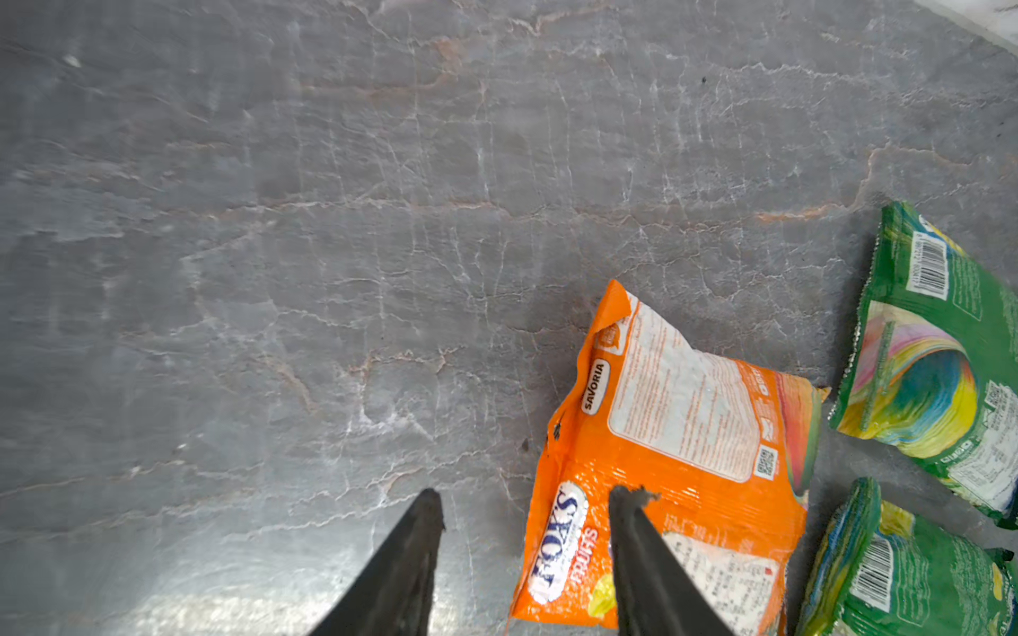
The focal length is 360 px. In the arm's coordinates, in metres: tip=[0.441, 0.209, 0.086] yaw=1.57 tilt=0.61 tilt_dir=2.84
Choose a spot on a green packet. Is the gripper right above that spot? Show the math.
Green packet: at (936, 358)
Where the gripper would land: (487, 441)
Error right in the image: about 0.230 m
Error up in the image: about 0.033 m
Image right, in the arm's axes = (cos(yaw), sin(yaw)) = (cos(1.57), sin(1.57)) = (0.001, 1.000)
Image up, in the arm's axes = (-sin(yaw), cos(yaw)) = (-1.000, 0.001)
Move = error right * image right + error up * image up = 0.230 * (0.001, 1.000) + 0.033 * (-1.000, 0.001) = (-0.033, 0.230) m
Goal = tip + move = (0.441, 0.209) + (-0.033, 0.230) = (0.408, 0.439) m
Length of the move = sqrt((-0.033)^2 + 0.230^2) = 0.232 m
Lined up (within 0.02 m)? 0.232 >= 0.02, so no
